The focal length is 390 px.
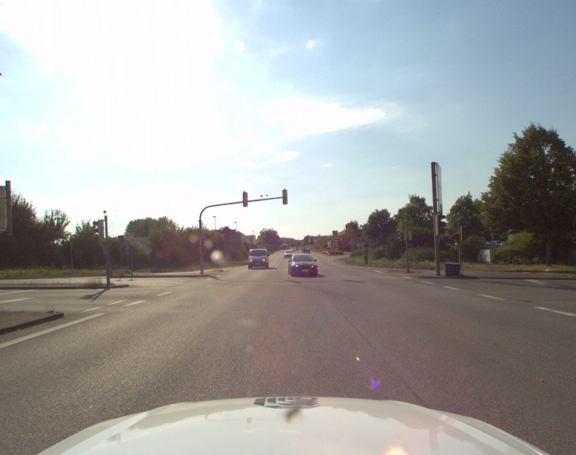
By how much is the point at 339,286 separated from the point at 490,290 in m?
6.06

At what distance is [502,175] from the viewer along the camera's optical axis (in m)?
27.0

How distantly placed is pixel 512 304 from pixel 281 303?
259 inches

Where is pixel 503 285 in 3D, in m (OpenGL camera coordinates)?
(9.27, -2.49, -16.88)

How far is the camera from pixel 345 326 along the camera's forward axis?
8.05 meters

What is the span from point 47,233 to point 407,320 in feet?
154

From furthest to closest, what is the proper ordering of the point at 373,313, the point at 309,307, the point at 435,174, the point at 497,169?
the point at 497,169
the point at 435,174
the point at 309,307
the point at 373,313

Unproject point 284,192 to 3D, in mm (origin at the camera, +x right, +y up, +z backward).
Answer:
(-286, 2657, -30509)

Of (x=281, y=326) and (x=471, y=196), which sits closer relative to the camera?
(x=281, y=326)

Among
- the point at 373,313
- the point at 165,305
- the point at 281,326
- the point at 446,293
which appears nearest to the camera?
the point at 281,326

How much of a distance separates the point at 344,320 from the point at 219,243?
5288 cm

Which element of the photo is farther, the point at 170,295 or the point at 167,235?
the point at 167,235

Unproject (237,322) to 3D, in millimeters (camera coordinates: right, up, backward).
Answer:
(-1167, -2159, -8821)

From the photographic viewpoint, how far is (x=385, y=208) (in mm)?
70624

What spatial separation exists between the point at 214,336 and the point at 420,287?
11.4 m

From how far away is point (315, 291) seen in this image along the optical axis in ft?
50.7

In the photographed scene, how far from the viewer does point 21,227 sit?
45584mm

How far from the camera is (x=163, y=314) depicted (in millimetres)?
10279

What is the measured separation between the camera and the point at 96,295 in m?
16.0

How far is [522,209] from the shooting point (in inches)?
1030

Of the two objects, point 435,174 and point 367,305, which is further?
point 435,174

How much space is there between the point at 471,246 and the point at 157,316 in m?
36.2

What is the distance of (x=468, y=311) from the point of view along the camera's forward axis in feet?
32.5
